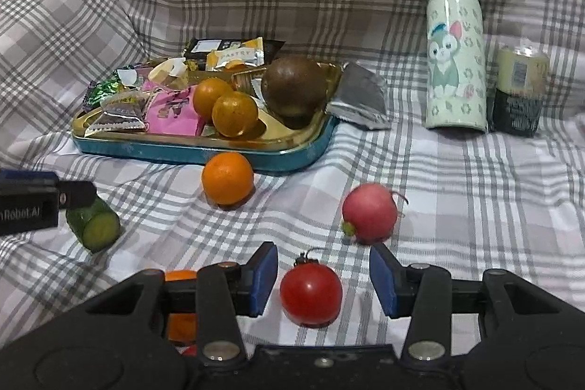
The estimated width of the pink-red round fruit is 3.7 centimetres.
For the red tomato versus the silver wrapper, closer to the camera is the red tomato.
